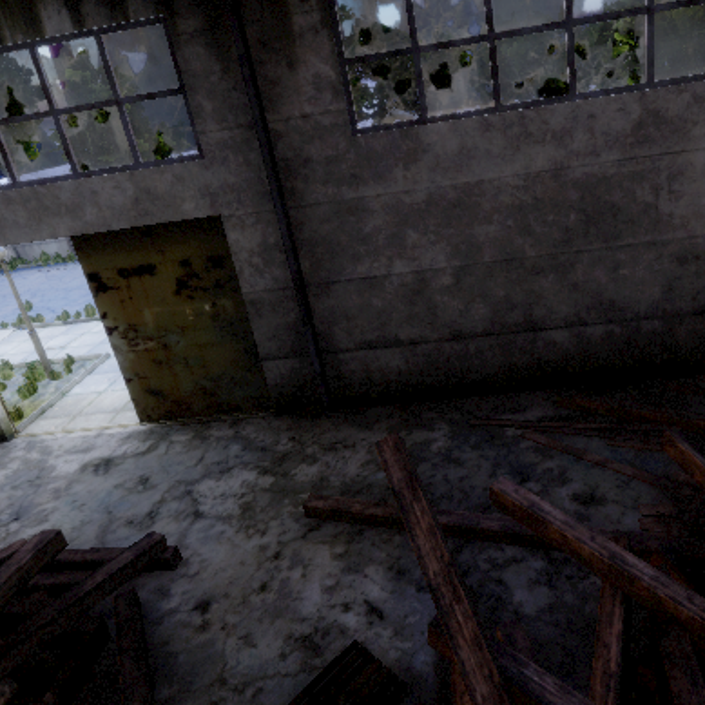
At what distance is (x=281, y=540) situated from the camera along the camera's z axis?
27.0 ft

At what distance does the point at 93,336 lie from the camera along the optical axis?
18005 millimetres

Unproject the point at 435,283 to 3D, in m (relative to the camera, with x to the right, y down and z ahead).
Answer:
(1.42, -1.18, 9.55)

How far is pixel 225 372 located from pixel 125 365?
6.34 ft

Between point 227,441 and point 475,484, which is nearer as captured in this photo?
point 475,484

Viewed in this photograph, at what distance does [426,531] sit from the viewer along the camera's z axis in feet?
16.3

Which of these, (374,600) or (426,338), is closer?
(374,600)

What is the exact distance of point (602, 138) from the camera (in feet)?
26.5

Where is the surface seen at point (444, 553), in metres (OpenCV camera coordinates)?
(0.77, 1.60, 4.79)

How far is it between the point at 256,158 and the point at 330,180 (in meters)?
1.21

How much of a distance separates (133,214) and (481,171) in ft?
19.0

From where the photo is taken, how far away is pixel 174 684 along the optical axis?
667 centimetres

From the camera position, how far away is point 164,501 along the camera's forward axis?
9645mm

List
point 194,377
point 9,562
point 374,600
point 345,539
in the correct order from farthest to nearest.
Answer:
point 194,377
point 345,539
point 374,600
point 9,562

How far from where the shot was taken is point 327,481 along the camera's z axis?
9181mm

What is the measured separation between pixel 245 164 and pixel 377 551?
6079 mm

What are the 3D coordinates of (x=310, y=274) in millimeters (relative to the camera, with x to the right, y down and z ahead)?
(-673, -1352, 9857)

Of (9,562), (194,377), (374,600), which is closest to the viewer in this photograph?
(9,562)

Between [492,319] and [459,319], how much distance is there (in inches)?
21.8

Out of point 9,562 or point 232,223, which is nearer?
point 9,562

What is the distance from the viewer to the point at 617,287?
29.7 ft

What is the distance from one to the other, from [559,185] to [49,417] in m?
11.6

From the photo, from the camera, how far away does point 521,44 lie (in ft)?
76.0
